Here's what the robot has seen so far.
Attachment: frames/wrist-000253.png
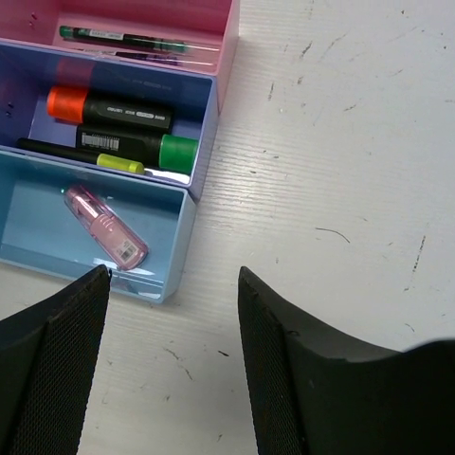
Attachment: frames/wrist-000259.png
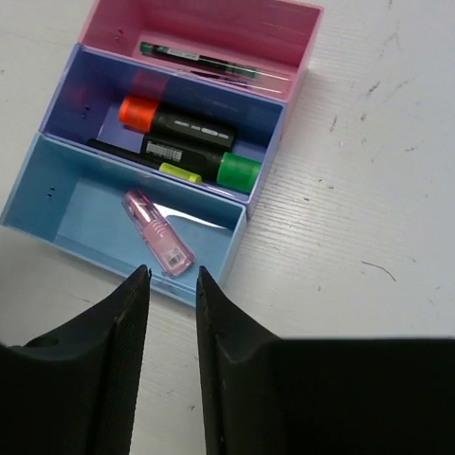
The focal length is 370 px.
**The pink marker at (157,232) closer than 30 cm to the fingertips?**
yes

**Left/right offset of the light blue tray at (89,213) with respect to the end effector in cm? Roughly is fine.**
left 8 cm

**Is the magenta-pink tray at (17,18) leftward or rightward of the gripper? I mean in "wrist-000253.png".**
left

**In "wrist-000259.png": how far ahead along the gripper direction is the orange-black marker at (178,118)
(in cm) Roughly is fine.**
19 cm

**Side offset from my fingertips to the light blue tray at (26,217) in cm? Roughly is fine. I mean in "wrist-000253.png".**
left 13 cm

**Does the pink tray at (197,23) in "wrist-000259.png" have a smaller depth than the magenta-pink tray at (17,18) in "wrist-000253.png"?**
no

